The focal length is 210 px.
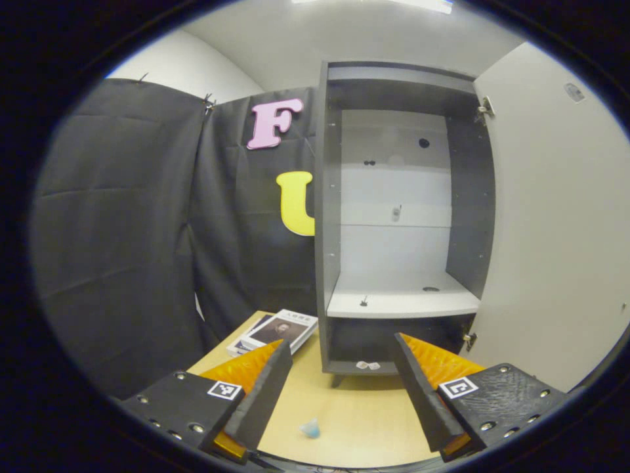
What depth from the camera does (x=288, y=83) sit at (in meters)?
2.040

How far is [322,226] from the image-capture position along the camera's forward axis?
37.0 centimetres

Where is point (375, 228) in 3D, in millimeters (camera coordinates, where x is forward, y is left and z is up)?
(643, -192, 30)

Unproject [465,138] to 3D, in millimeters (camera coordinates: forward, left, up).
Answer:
(411, -409, 320)

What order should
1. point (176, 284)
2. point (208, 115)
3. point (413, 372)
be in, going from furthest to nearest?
point (208, 115) > point (176, 284) > point (413, 372)

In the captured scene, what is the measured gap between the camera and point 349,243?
670 mm

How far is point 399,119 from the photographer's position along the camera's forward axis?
0.577m

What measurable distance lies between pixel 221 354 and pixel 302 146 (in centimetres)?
105.7

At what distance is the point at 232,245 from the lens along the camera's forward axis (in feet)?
3.212

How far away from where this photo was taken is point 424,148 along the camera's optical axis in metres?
0.573

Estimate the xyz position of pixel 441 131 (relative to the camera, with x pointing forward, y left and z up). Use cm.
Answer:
(54.3, -42.6, 42.1)

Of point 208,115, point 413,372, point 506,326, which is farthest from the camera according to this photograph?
point 208,115

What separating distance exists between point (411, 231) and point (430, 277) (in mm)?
178

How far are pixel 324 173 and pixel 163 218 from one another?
88.9cm

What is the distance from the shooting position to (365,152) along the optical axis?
62.5 centimetres

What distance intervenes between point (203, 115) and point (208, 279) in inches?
43.67

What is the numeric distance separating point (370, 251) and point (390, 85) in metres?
0.564

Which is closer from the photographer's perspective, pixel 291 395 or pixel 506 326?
pixel 506 326

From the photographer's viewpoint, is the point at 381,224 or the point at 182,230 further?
the point at 182,230

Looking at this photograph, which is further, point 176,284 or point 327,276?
point 176,284

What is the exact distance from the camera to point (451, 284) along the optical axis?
0.484 metres

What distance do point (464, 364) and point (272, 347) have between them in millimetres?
128

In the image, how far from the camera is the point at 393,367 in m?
0.404
